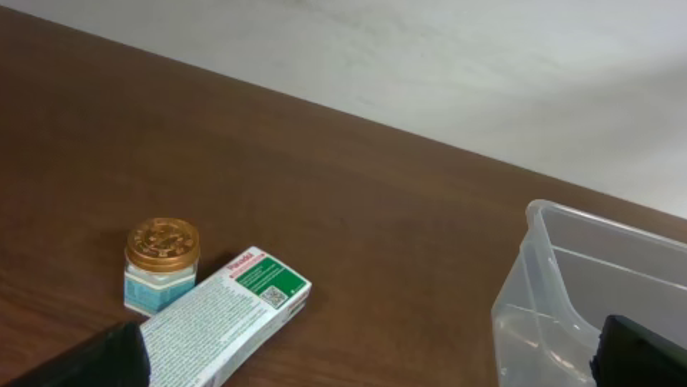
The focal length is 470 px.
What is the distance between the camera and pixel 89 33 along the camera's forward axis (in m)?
0.644

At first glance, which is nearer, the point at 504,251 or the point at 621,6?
the point at 504,251

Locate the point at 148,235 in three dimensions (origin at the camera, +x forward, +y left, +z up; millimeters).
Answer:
(276, 112, -24)

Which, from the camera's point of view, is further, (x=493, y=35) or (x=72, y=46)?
(x=72, y=46)

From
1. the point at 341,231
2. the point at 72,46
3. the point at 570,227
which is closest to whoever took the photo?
the point at 570,227

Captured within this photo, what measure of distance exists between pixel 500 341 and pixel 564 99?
374 millimetres

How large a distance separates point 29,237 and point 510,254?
39.2 centimetres

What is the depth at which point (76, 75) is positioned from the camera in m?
0.534

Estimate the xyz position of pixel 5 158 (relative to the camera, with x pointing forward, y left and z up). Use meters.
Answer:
(0.385, 0.268, 0.028)

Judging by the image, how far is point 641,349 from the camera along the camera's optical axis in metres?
0.077

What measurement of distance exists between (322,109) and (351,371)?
1.308 feet

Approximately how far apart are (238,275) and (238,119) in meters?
0.281

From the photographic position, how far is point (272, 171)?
0.465 m

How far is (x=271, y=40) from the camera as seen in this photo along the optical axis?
609 millimetres

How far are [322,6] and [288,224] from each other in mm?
314

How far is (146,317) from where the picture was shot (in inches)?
11.47

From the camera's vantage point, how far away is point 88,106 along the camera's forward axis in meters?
0.481

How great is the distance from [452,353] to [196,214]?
0.735ft

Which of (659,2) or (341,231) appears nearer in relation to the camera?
(341,231)

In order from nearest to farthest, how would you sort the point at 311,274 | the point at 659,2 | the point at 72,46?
the point at 311,274, the point at 659,2, the point at 72,46

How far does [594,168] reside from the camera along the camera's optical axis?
0.616m

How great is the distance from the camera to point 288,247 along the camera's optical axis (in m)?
0.377

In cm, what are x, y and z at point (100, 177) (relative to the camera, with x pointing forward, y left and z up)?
(39.4, 19.8, 1.4)
